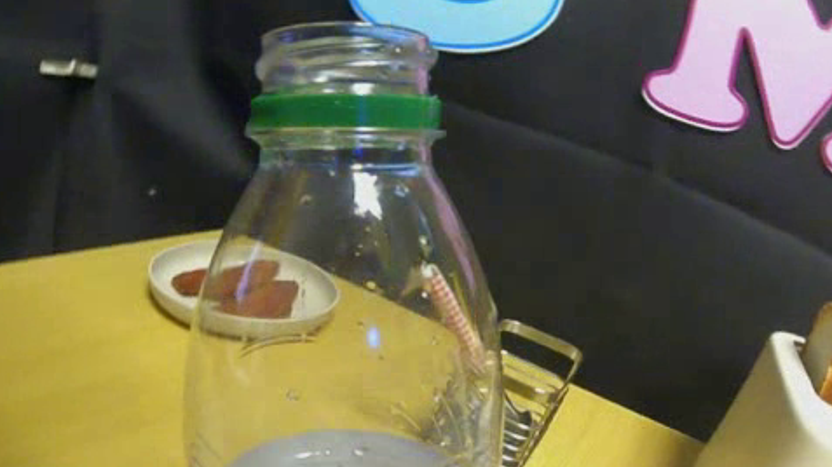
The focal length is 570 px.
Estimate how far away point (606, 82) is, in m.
0.514
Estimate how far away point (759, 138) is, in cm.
43.8
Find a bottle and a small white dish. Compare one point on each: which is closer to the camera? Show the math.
Bottle: at (346, 399), depth ≈ 9.1 cm
Small white dish: at (190, 255), depth ≈ 65.8 cm
Depths: 9.1 < 65.8
Closer: bottle
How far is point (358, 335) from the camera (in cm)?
9.0
